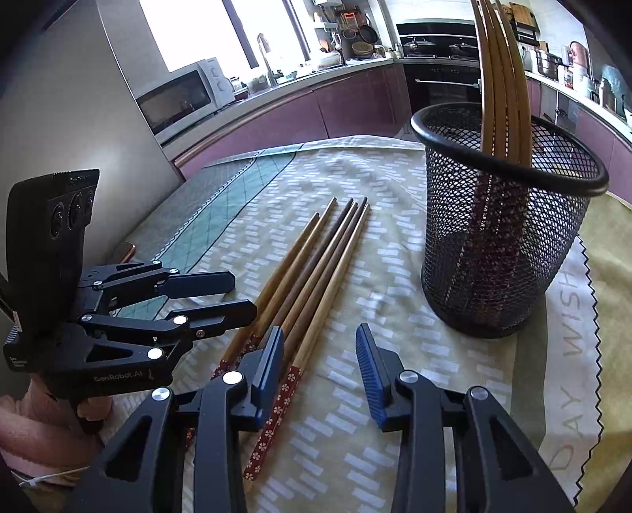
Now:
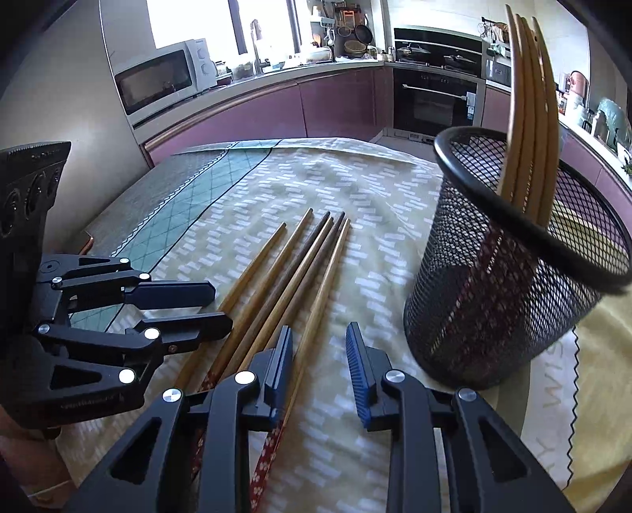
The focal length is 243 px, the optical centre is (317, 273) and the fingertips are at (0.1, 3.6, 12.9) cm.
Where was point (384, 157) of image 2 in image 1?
[398, 147]
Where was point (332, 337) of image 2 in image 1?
[359, 297]
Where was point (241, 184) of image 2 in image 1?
[272, 185]
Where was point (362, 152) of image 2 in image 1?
[378, 146]
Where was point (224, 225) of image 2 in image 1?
[260, 220]
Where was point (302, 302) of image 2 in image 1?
[332, 273]
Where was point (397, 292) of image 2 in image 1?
[414, 257]
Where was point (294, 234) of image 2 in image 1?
[321, 220]
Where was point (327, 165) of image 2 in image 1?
[347, 160]
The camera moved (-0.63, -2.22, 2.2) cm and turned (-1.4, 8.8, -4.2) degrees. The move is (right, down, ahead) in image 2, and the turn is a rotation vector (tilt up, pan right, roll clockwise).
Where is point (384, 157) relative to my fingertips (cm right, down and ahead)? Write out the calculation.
Same point in image 1: (398, 147)
Lens distortion: too large to triangulate
Depth by eye ≈ 23.5 cm
Right of the camera ≈ 7.3 cm
Down from the camera ≈ -12.6 cm
Offset = (right, down, depth) - fingertips = (7.3, -12.6, 23.5) - (0.1, 3.6, 12.9) = (7.2, -16.2, 10.6) cm
Is that point where the fingertips would close? no
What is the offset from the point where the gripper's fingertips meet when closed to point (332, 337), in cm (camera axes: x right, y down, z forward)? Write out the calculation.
Same point in image 1: (359, 297)
Lens distortion: small
Without the rotation = (359, 297) rotated by (1.4, -8.8, 4.2) degrees = (320, 292)
Disparity in y = 292 - 337 = -45 px
Pixels from centre = 292 - 273 = 19 px
Depth = (focal length · move down - pixels from centre · move ahead) / disparity = (243 · (-2.22) - 19 · 2.2) / (-45) = (-539.46 - 41.8) / (-45) = -581.26 / (-45) = 12.9 cm
Right of the camera = (x - centre x) · depth / focal length = (332 - 317) · 12.9 / 243 = 0.8 cm
Down from the camera = (y - centre y) · depth / focal length = (337 - 273) · 12.9 / 243 = 3.4 cm
Offset = (right, down, depth) - fingertips = (0.8, 3.4, 12.9) - (0.1, 3.6, 12.9) = (0.7, -0.2, 0.0) cm
Is that point where the fingertips would close? yes
